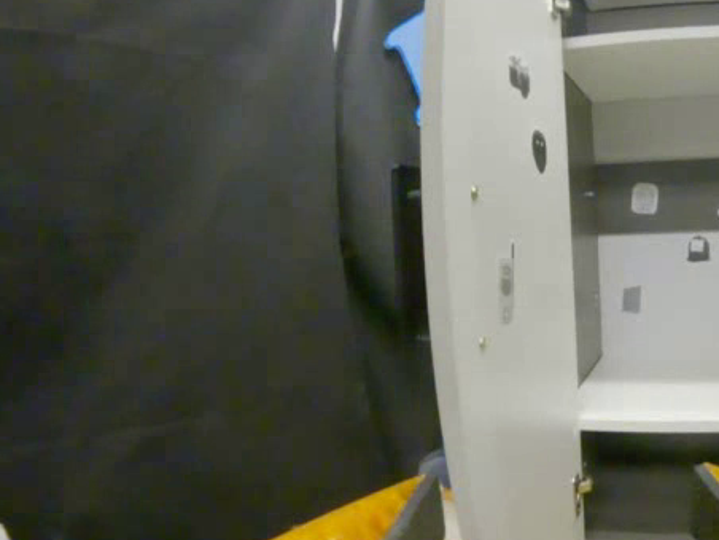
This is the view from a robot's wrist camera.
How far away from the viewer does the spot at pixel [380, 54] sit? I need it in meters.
1.098 meters

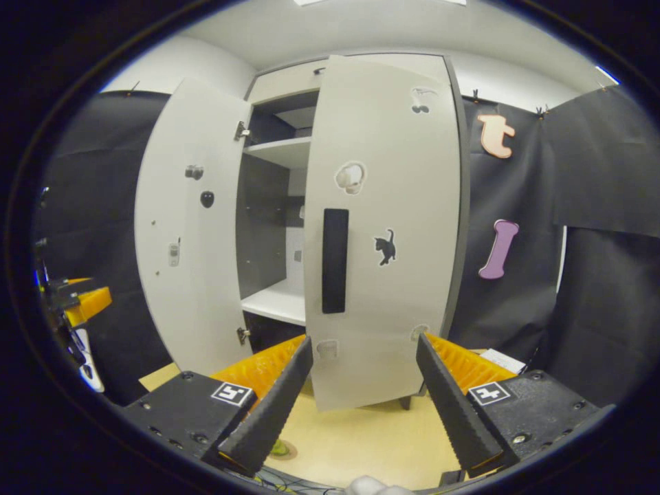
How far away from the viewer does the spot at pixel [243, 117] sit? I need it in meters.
0.418 meters

